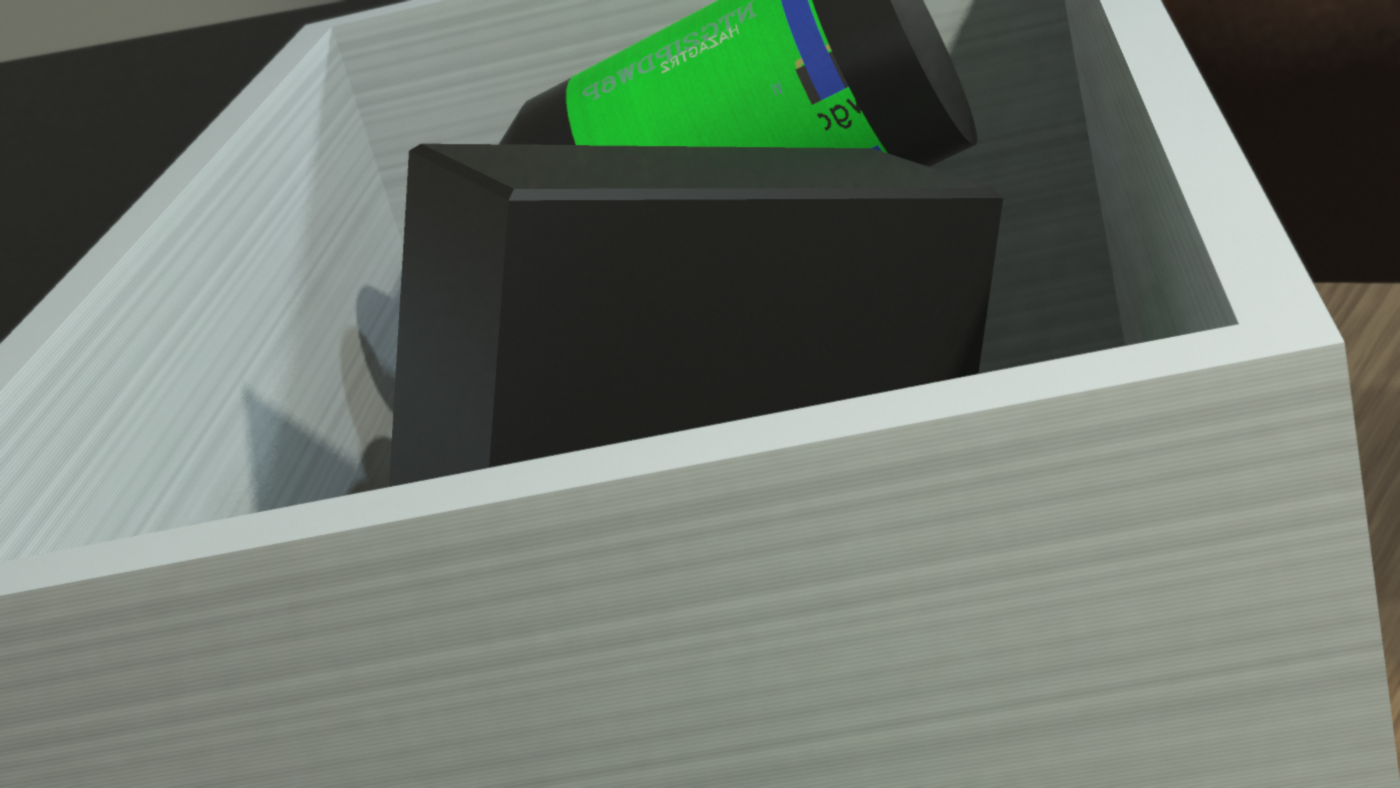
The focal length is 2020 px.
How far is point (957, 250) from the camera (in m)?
0.349
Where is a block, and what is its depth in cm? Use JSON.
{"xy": [670, 292], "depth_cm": 32.3}
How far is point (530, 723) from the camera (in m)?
0.247
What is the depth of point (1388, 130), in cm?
169.5
